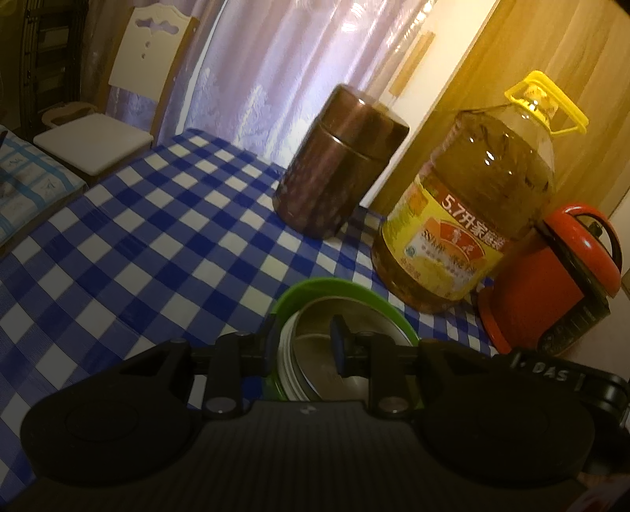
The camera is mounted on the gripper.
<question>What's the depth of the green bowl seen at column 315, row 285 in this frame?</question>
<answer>22.7 centimetres</answer>
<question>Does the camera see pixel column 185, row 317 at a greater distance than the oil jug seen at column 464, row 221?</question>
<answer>no</answer>
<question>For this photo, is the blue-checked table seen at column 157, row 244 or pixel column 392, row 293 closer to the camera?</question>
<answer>the blue-checked table seen at column 157, row 244</answer>
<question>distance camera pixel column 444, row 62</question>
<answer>43.0 centimetres</answer>
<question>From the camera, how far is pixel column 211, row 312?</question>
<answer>25.2 centimetres</answer>
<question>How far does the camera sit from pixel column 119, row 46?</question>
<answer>82.4 centimetres</answer>
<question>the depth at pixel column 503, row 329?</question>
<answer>40.2 centimetres</answer>
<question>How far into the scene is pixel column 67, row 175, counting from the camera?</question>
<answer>60.5 centimetres</answer>
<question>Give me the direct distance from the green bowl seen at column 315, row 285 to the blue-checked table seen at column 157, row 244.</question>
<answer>16.9 centimetres</answer>
